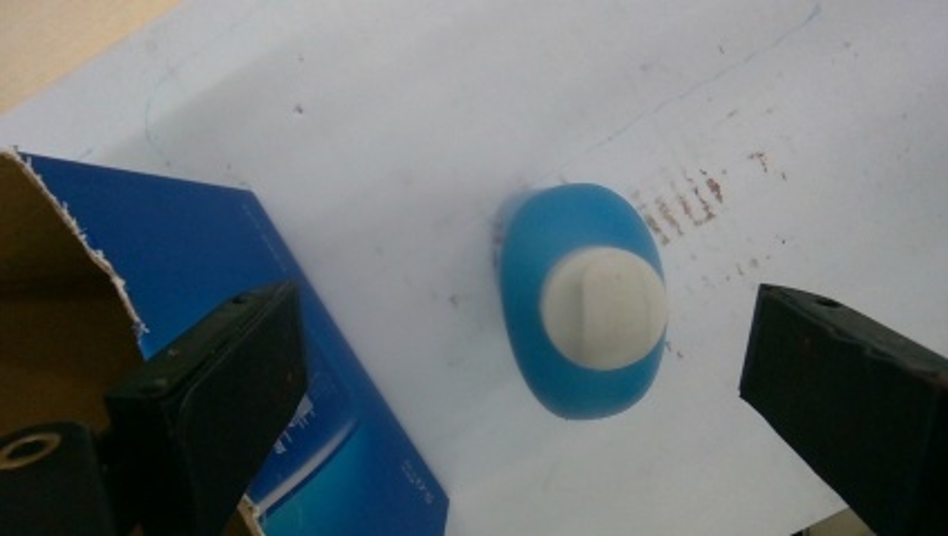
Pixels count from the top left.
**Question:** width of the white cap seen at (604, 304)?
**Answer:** Approx. 0.032m

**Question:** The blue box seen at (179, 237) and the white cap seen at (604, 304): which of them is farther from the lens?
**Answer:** The blue box

